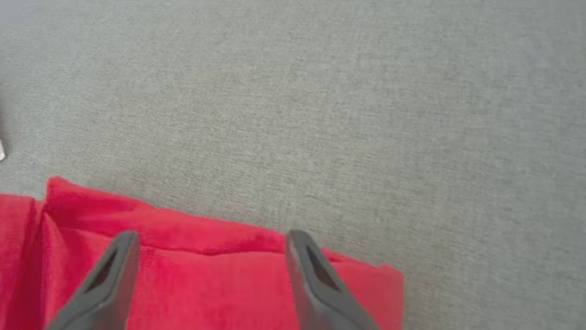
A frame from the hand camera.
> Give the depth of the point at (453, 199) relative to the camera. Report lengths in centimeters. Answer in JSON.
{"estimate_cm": 18.4}
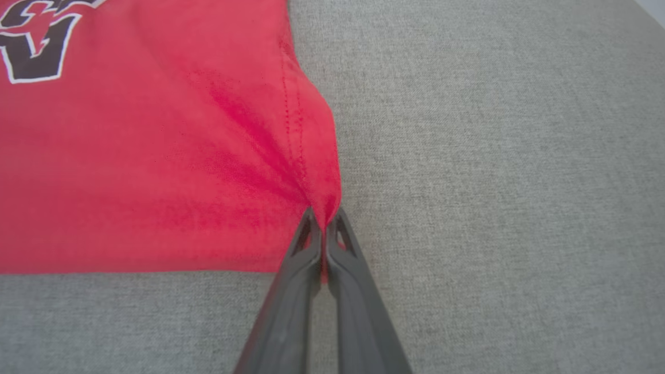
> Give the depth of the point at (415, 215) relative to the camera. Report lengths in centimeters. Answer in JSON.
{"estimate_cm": 12.0}
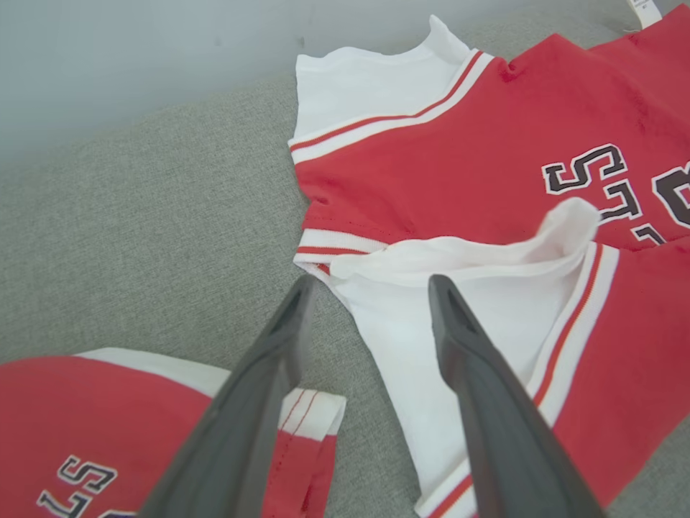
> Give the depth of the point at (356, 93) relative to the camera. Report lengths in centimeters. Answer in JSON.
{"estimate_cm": 23.0}
